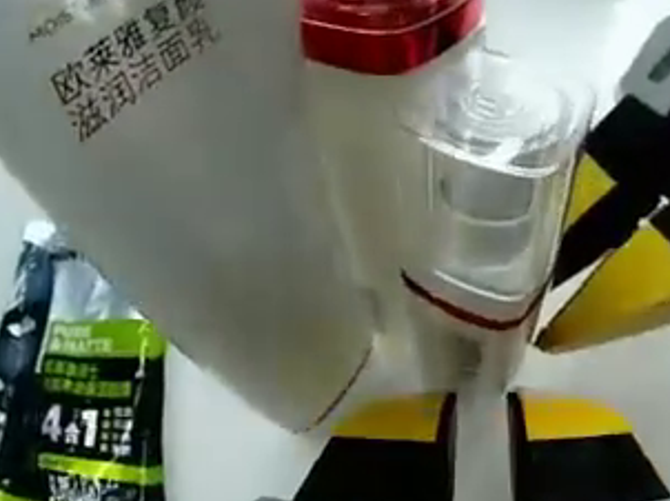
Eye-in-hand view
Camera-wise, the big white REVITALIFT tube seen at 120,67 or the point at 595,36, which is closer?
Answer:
Depth-wise, of the big white REVITALIFT tube seen at 120,67 and the point at 595,36, the nearer is the big white REVITALIFT tube seen at 120,67.
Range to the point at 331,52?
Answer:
The image puts the point at 331,52 at a depth of 77 mm.
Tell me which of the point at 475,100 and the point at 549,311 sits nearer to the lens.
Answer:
Of the point at 475,100 and the point at 549,311, the camera is closer to the point at 475,100.
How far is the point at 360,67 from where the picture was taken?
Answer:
The range from the camera to the point at 360,67 is 77 mm.
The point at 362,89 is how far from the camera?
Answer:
The distance from the camera to the point at 362,89 is 80 mm.
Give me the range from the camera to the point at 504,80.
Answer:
Judging by eye, the point at 504,80 is 73 mm from the camera.
